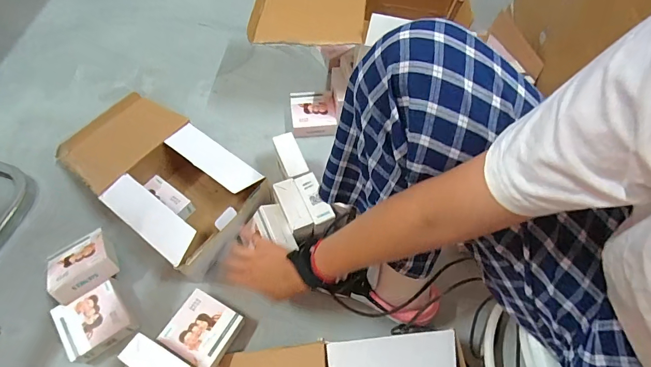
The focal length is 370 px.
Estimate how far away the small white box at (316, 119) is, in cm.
82.2
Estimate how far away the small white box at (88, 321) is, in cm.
60.3
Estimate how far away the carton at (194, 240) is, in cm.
69.5
